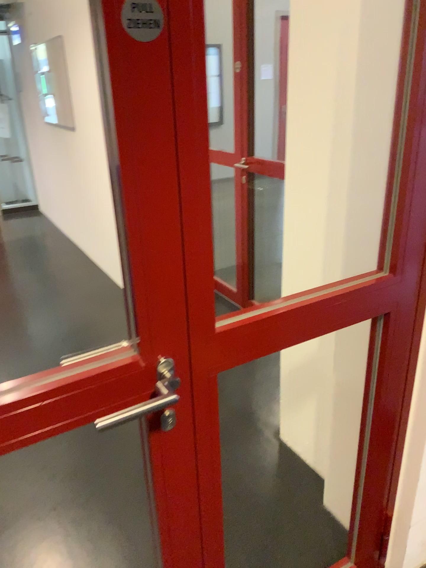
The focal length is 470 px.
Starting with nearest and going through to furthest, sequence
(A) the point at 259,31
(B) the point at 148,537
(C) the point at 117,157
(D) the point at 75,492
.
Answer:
(C) the point at 117,157
(B) the point at 148,537
(D) the point at 75,492
(A) the point at 259,31

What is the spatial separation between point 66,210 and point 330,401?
12.0ft

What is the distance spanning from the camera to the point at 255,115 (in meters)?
2.82

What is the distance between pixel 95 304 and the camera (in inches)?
142

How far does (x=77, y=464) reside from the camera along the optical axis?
2094 mm

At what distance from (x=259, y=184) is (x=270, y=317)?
7.38ft

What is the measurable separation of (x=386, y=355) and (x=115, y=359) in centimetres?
73

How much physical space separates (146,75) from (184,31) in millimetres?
84

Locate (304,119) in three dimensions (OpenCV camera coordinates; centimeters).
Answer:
(30, -51, 154)

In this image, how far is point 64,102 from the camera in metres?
4.06

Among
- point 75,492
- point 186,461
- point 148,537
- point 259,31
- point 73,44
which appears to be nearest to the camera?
point 186,461

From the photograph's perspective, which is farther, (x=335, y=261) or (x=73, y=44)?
(x=73, y=44)

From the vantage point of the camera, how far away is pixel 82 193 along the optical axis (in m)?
4.20

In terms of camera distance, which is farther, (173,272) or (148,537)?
(148,537)

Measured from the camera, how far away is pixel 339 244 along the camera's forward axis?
142cm

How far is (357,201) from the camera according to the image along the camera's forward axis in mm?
1368

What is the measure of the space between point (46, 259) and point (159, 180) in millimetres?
4151

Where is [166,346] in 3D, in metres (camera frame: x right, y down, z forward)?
(-0.08, 0.12, 0.84)

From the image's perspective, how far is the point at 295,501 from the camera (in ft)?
6.06

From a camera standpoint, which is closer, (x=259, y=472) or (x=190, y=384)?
(x=190, y=384)

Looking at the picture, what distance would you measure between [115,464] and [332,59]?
5.94 ft

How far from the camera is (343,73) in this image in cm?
134

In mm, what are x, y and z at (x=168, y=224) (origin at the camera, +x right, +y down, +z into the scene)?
(-70, -86, 760)
